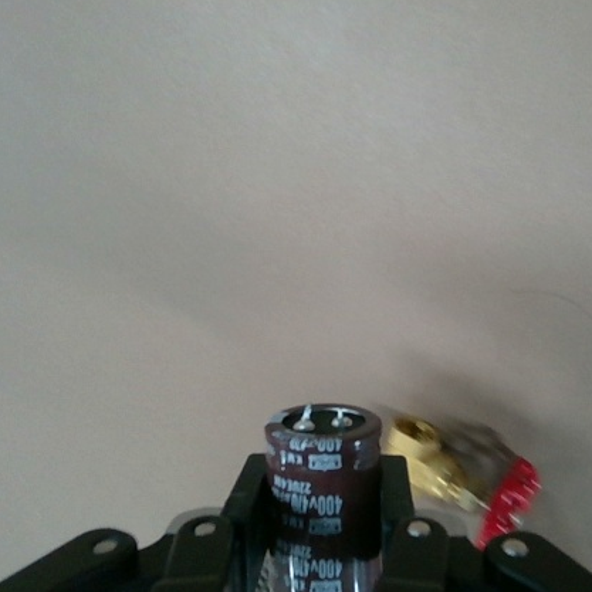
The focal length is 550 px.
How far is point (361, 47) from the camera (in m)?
0.258
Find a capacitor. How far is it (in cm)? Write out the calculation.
Location: (321, 446)
Endpoints: (274, 508), (379, 508)
Size in pixels = 379 - 274 = 105 px
True size: about 2.6 cm
Depth = focal length * true size / size in pixels = 550 * 2.6 / 105 = 13.6 cm
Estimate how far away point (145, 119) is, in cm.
28.9
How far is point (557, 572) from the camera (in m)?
0.101
